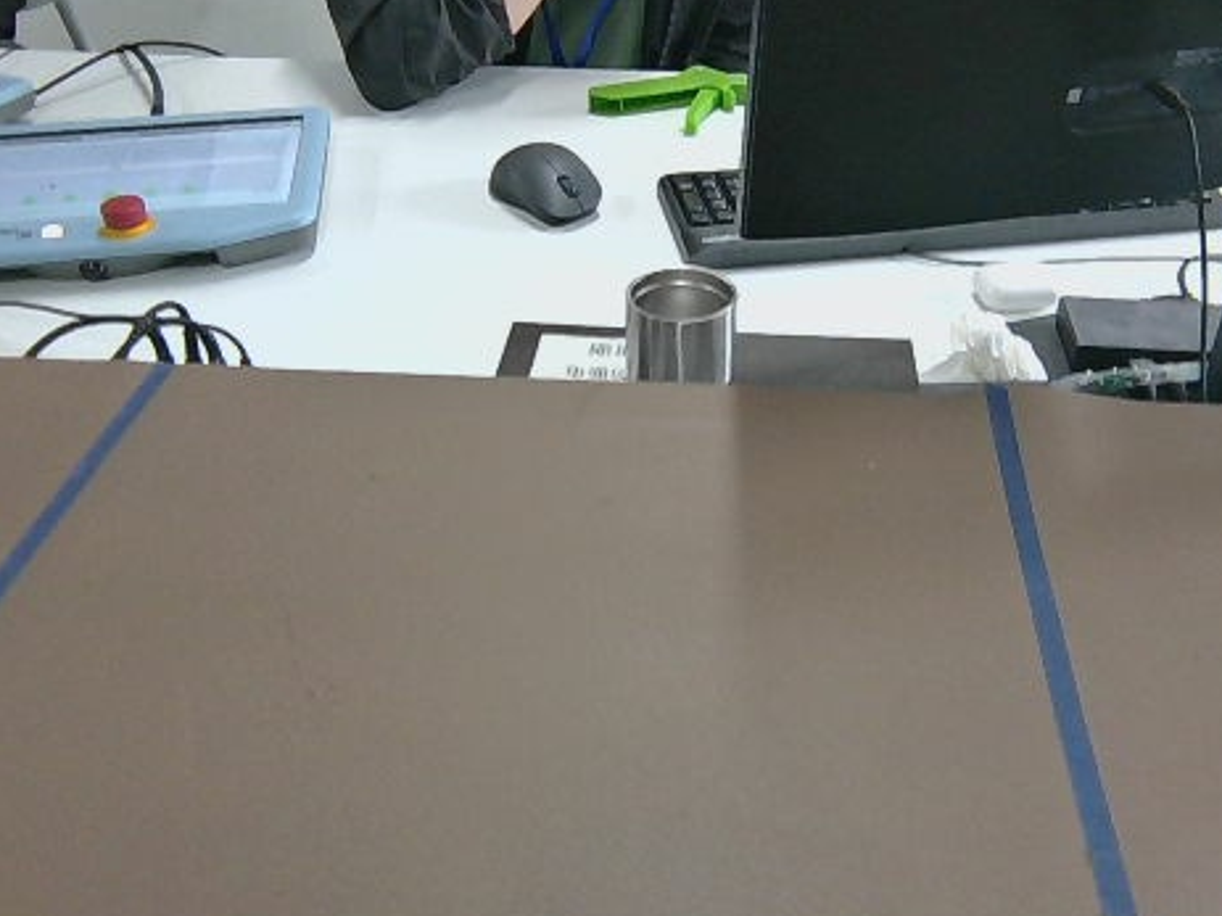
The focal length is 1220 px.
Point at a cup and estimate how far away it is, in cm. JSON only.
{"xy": [679, 310], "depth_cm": 62.4}
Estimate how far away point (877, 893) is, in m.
0.368
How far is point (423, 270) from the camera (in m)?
0.874
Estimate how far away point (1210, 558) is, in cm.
49.5
